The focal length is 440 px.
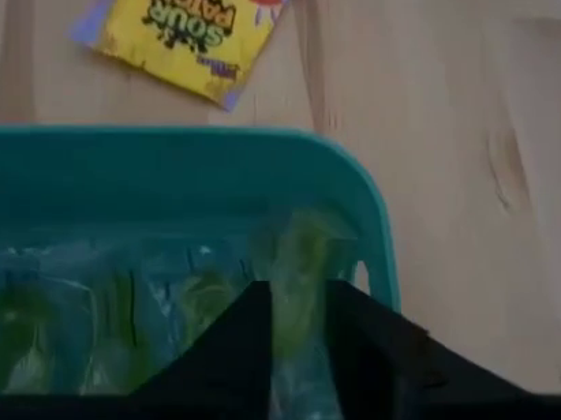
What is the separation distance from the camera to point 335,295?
0.10 meters

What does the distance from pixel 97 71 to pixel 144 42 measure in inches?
0.97

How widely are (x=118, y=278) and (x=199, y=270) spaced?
0.03m

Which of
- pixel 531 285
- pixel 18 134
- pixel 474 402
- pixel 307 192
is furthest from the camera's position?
pixel 531 285

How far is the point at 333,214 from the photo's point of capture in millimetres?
139

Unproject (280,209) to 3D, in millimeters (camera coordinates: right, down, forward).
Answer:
(0, 0, 155)

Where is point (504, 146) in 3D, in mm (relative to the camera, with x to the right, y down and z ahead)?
(99, -28, 204)

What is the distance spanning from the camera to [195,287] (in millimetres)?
158

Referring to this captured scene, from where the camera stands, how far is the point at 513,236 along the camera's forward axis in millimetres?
191

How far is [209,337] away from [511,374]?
0.15 metres

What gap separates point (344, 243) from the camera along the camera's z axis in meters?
0.13

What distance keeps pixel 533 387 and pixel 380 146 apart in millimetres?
112

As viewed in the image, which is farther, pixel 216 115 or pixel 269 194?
pixel 216 115

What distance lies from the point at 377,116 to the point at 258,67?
58 millimetres

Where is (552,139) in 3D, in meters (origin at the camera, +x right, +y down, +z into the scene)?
(0.122, -0.032, 0.207)

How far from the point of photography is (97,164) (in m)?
0.13

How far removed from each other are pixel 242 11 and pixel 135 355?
0.514ft

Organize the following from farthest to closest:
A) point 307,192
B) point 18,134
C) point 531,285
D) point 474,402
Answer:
point 531,285 > point 307,192 > point 18,134 > point 474,402

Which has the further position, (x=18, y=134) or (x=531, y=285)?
(x=531, y=285)

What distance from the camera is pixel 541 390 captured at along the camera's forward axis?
0.564 ft

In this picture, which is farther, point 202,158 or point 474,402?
point 202,158

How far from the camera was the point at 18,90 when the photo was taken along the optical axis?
0.19 metres

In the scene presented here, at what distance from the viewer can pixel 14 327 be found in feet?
0.47
